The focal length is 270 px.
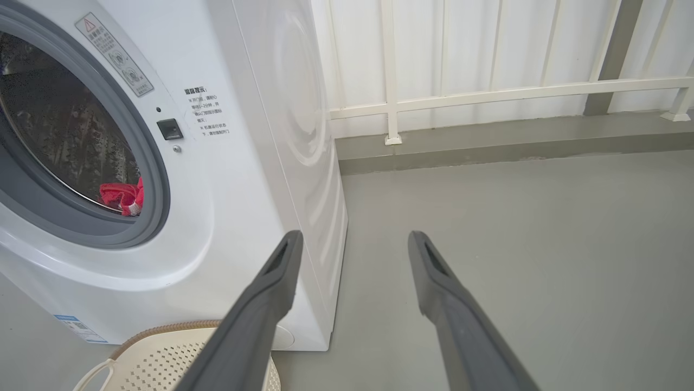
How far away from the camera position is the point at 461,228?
2.381 feet

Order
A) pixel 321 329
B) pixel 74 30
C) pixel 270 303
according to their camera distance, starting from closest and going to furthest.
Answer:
pixel 270 303 < pixel 74 30 < pixel 321 329

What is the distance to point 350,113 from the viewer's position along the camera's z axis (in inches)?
41.14

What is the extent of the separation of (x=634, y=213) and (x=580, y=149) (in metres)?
0.342

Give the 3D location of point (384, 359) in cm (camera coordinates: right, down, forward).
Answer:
(7.0, 30.3, 48.1)

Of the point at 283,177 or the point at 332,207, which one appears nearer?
the point at 283,177

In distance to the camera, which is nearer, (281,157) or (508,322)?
(281,157)

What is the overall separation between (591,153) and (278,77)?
3.595 ft

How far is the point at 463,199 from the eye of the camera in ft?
2.731

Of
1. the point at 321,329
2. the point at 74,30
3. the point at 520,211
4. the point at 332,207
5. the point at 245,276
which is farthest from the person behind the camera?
the point at 520,211

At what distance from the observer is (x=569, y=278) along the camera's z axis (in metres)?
0.547

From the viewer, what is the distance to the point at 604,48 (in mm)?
881

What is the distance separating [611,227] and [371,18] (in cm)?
94.2

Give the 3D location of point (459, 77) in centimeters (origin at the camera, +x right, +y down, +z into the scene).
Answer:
(43.6, -44.7, 101.7)

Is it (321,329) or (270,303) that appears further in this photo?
(321,329)

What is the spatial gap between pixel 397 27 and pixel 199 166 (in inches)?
36.06

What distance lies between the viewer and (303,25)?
17.94 inches

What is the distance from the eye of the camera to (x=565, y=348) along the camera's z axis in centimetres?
44.0

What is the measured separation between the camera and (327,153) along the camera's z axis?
23.33 inches

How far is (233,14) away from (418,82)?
0.928 m

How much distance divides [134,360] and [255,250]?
1.128 feet

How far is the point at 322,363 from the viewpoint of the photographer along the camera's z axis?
0.494m

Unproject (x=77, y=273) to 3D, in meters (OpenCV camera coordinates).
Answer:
(-0.462, 0.138, 0.437)
